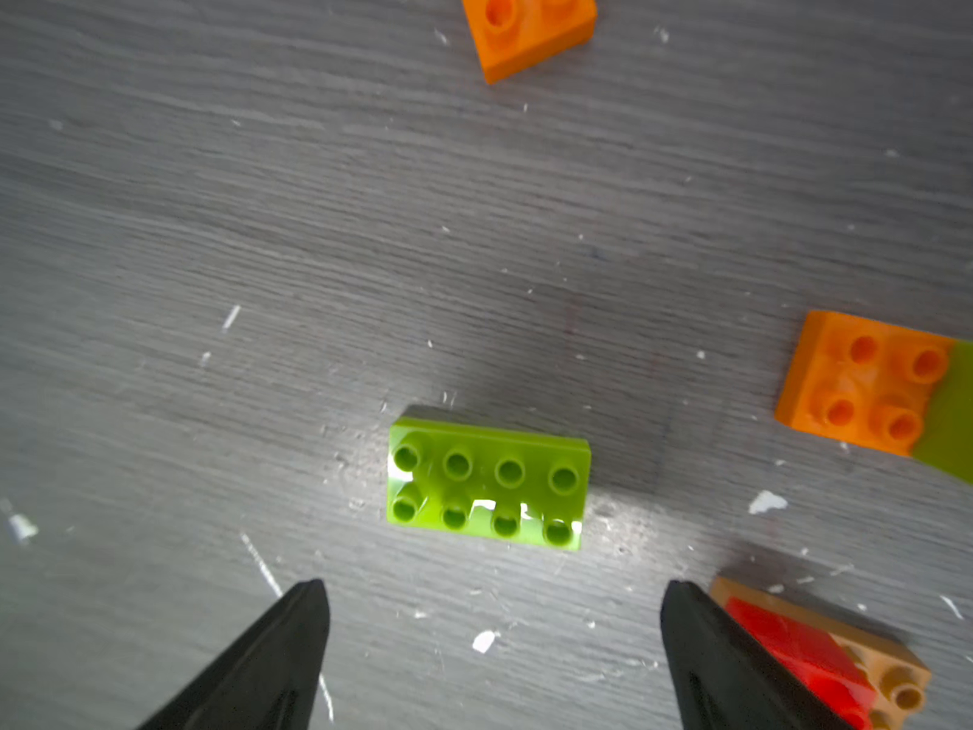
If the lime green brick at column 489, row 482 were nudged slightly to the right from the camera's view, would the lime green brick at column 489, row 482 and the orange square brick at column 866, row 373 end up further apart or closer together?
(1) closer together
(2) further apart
(1)
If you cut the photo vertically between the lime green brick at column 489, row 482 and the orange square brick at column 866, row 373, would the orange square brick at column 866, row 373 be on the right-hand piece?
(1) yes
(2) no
(1)
